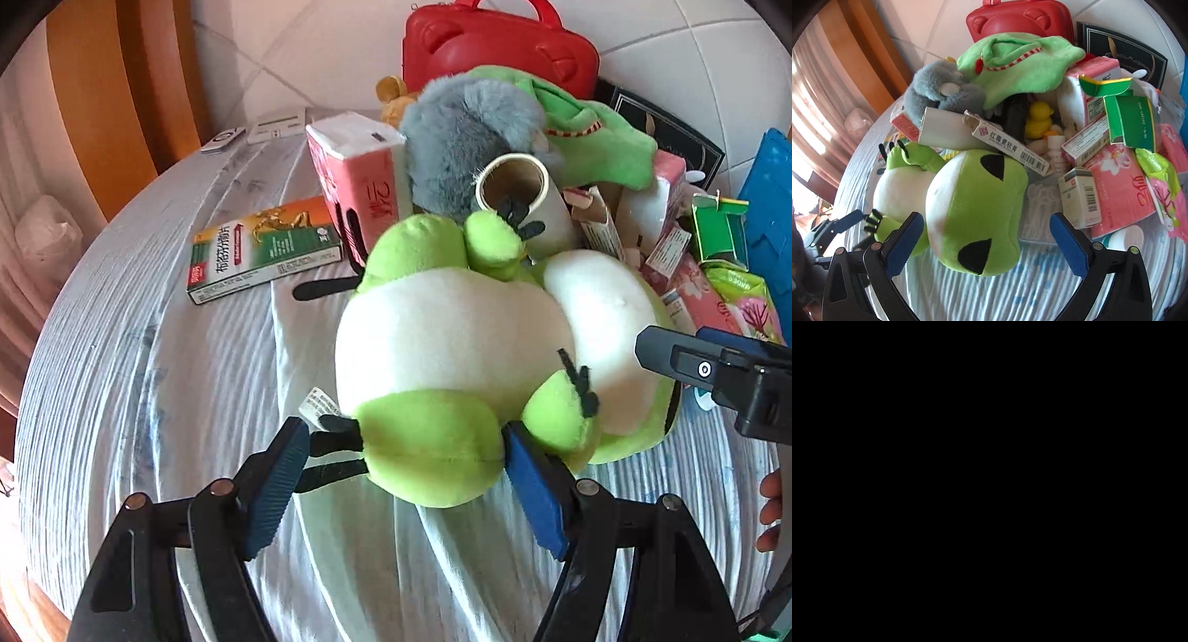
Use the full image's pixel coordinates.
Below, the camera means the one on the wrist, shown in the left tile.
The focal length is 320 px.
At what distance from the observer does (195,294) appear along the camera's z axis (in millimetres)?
233

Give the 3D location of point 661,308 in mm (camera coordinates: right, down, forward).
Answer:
(144, -9, 130)

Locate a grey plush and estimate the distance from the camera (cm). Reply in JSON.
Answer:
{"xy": [465, 138], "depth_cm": 16.2}

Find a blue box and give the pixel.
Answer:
(779, 237)

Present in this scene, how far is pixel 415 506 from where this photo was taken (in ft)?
0.517

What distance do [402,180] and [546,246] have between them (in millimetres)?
100

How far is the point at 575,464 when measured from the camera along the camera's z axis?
0.084 m

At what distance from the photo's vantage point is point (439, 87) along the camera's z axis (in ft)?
0.541

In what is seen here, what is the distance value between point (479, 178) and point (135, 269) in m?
0.361

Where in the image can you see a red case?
[497,39]

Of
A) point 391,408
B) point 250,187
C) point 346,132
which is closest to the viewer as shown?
point 391,408

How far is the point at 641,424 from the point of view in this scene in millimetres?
114

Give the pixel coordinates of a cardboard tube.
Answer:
(528,195)

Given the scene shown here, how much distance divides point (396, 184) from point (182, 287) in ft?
0.688

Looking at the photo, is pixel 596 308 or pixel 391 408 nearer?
pixel 391 408

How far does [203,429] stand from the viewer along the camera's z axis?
0.583 ft

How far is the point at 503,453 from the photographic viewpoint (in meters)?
0.099

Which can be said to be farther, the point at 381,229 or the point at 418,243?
the point at 381,229

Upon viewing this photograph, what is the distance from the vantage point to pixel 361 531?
5.82 inches

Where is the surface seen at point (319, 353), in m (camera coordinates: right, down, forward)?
(-0.052, 0.022, 0.214)

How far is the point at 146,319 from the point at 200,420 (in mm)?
133
